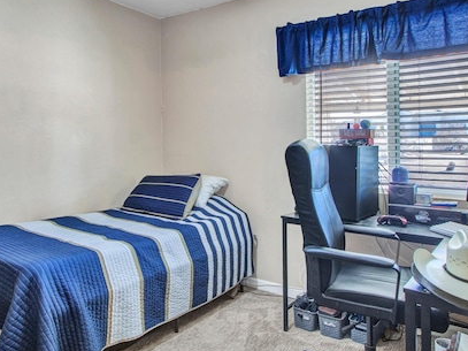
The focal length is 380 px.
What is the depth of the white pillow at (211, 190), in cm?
319.7
